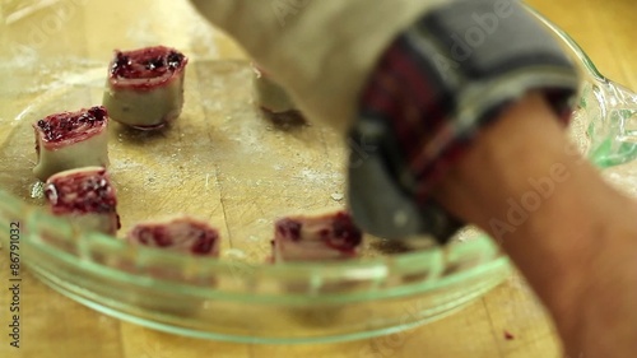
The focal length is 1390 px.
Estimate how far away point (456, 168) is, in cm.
50.9
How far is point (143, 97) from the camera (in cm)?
70.3
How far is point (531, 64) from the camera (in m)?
0.50
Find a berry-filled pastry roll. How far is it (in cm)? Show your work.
Position in the image: (145, 87)
Edges: (117, 121), (176, 50)
Size in the image = √((176 − 117)² + (121 − 50)²) = 92 px
Actual size ≈ 4.7 cm
Distance from the camera = focal length × actual size / size in the image = 1390 × 4.7 / 92 = 71.0 cm
